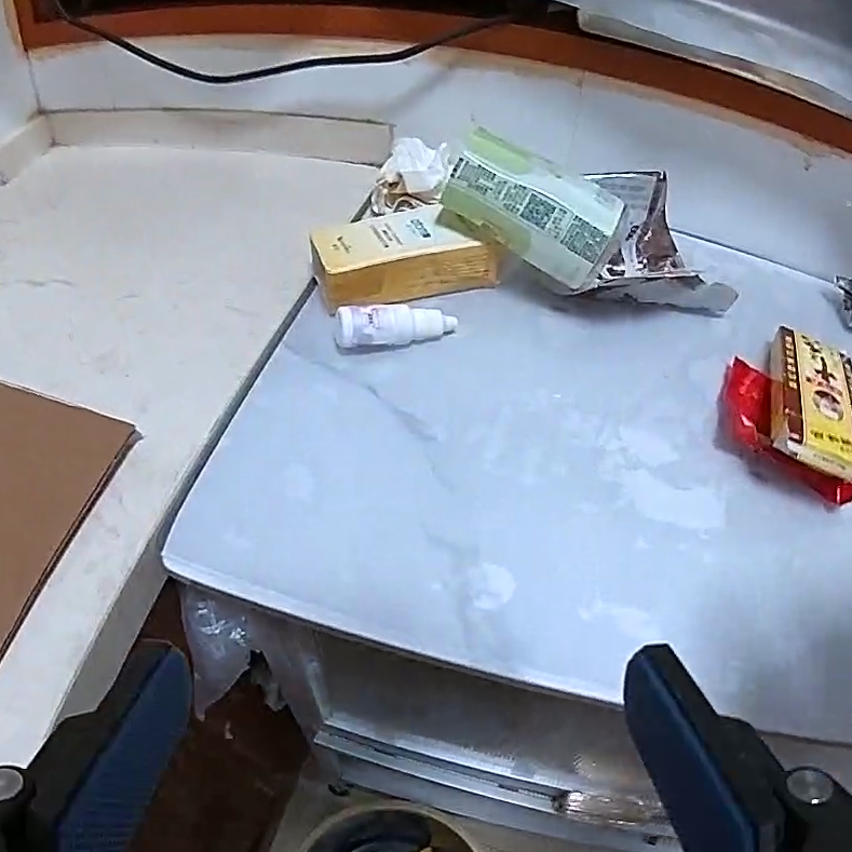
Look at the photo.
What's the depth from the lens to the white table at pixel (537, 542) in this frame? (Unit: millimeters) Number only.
323
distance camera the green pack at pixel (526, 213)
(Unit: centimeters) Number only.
36.1
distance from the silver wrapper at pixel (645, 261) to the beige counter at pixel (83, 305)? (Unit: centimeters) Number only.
38.2
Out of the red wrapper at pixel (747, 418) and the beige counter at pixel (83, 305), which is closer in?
red wrapper
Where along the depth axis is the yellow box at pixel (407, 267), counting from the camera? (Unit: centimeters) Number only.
39.1
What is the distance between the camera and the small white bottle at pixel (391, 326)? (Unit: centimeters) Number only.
38.3
